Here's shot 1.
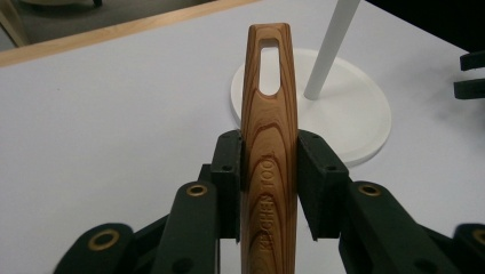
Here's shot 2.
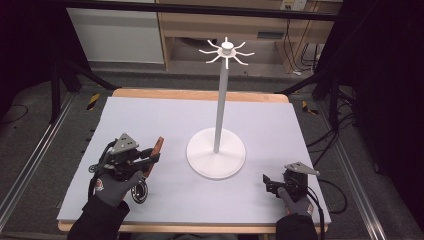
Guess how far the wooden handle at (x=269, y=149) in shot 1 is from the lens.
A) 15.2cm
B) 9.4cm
B
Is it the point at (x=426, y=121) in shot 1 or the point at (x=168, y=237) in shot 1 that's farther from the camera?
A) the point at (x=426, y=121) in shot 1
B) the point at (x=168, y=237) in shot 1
A
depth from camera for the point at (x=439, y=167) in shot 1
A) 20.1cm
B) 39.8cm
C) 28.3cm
C
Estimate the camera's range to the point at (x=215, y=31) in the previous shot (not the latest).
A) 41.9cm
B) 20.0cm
A
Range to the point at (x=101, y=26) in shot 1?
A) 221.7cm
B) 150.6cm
B
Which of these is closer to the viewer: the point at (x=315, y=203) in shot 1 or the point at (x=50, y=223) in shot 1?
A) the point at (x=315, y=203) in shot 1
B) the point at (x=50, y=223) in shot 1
A
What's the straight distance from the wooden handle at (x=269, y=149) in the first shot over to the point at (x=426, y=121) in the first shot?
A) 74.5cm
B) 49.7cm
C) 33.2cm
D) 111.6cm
C
